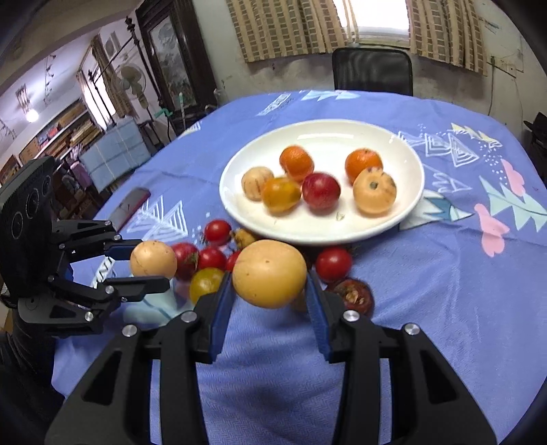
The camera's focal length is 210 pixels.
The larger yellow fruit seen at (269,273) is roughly 4.0 centimeters across.
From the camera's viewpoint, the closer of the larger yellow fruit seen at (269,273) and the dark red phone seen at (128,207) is the larger yellow fruit.
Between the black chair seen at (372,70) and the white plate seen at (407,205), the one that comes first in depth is the white plate.
